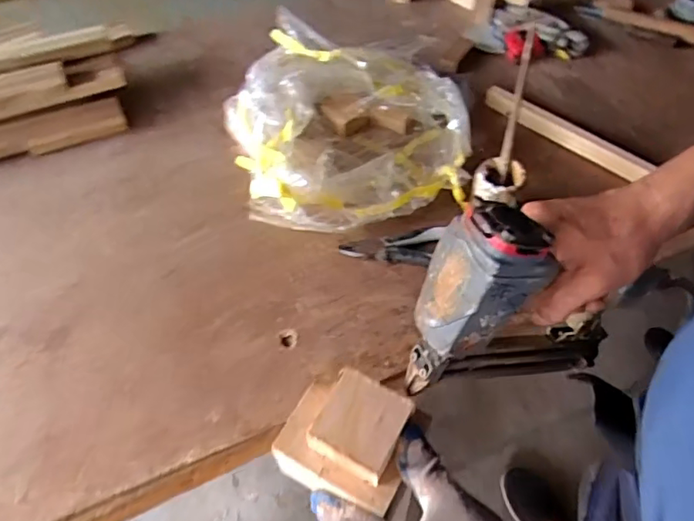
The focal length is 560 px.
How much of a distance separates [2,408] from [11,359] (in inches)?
2.56

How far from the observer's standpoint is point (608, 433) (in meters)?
0.404

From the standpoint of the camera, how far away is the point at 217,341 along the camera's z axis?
700 millimetres

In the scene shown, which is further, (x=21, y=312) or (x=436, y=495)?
(x=21, y=312)

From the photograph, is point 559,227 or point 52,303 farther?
point 52,303

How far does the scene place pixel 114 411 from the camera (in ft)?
2.108

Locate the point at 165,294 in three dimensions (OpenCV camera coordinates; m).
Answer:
(-0.233, 0.043, 0.744)

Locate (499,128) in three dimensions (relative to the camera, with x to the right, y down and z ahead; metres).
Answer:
(0.240, -0.207, 0.865)

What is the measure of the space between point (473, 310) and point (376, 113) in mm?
560

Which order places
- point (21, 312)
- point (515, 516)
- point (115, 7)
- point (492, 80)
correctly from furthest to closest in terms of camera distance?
point (115, 7)
point (515, 516)
point (492, 80)
point (21, 312)

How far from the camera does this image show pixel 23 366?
26.91 inches

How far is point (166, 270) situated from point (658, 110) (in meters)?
0.785

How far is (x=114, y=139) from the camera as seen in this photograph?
86.8cm

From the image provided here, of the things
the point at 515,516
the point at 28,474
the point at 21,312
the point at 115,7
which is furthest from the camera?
the point at 115,7

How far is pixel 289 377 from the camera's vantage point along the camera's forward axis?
665 millimetres

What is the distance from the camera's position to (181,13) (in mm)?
1666

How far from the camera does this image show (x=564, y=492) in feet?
3.918

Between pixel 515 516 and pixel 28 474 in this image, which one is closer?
pixel 28 474

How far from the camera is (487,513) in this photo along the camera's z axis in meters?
0.390

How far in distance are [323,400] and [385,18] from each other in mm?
780

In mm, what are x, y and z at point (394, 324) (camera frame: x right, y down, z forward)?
(59, 78, 695)

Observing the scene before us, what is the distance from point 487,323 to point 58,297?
58.7cm

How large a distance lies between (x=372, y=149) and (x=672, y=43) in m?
0.545
